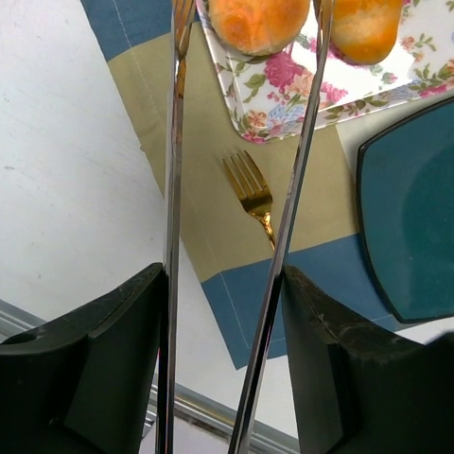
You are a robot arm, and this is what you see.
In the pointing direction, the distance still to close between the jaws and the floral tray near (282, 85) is 18.1 cm.
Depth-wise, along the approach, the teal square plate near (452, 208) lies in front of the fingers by 12.2 cm.
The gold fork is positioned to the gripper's right.
